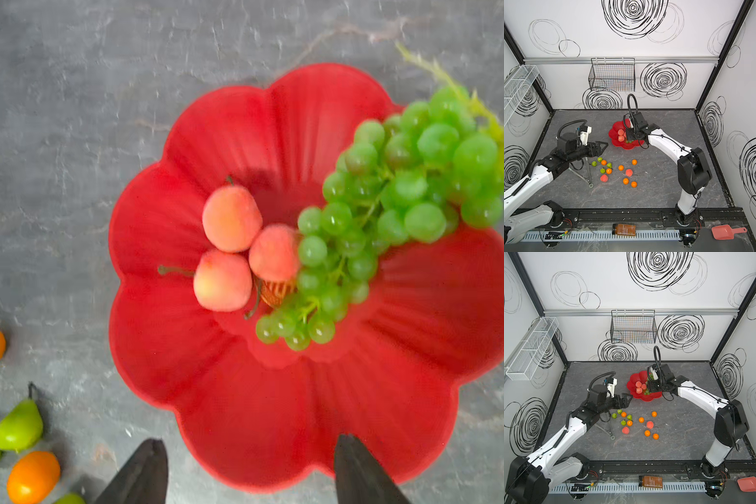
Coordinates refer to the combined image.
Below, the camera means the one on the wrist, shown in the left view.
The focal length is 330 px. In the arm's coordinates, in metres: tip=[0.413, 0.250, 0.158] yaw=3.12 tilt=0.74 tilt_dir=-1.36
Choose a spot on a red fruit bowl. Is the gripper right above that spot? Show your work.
Red fruit bowl: pixel (423, 329)
Going straight down, the gripper lands at: (290, 399)
Gap right in the image: about 0.085 m
Gap up in the image: about 0.042 m
Image right, in the arm's axes = (cos(yaw), sin(yaw)) = (cos(3.12), sin(3.12)) = (-1.000, 0.022)
Image up, in the arm's axes = (-sin(yaw), cos(yaw)) = (-0.022, -1.000)
Move = gap right * image right + gap up * image up = 0.085 * (-1.000, 0.022) + 0.042 * (-0.022, -1.000) = (-0.086, -0.040) m
New position = tip + move = (0.413, 0.250) + (-0.086, -0.040) = (0.327, 0.210) m
Length of the move = sqrt((-0.086)^2 + (-0.040)^2) = 0.095 m
Lined up (within 0.02 m)? 0.095 >= 0.02, so no
